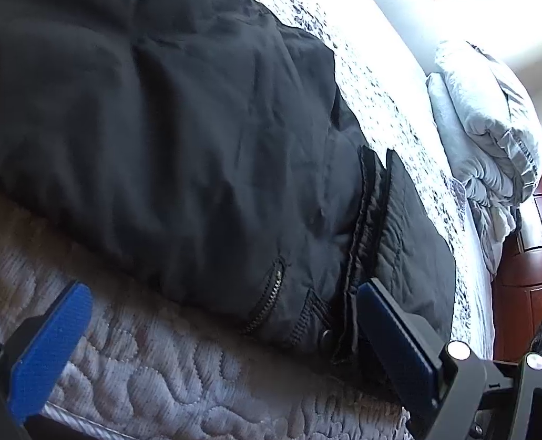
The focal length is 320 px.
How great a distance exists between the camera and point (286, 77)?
208 mm

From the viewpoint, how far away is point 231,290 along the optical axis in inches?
6.31

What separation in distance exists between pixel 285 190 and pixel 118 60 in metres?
0.12

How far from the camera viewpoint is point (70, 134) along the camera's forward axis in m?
0.11

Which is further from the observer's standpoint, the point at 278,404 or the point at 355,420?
the point at 355,420

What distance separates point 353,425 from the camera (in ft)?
0.88

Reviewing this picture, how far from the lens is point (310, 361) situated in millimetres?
218

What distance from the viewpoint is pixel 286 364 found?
21.7cm

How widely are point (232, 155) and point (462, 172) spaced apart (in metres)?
1.27

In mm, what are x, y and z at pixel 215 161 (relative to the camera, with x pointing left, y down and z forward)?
(27, -29, 154)

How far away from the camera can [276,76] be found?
201 mm

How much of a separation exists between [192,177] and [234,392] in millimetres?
132

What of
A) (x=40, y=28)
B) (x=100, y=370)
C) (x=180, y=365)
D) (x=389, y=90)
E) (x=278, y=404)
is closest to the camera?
(x=40, y=28)

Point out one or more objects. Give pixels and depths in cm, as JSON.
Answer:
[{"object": "folded grey blanket", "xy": [491, 134], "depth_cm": 109.4}]

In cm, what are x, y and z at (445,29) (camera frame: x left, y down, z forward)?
(-135.5, -135.4, 182.6)

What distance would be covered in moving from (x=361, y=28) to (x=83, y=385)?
106.4cm

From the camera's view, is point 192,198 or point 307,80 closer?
point 192,198

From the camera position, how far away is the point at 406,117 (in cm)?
84.0
